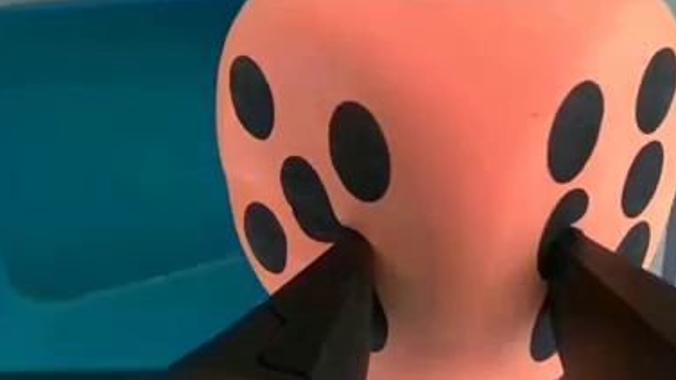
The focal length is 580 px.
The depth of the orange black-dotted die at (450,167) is 8cm.
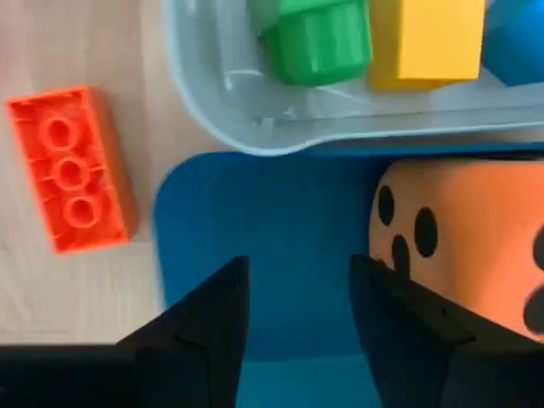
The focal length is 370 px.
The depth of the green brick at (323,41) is 10cm.
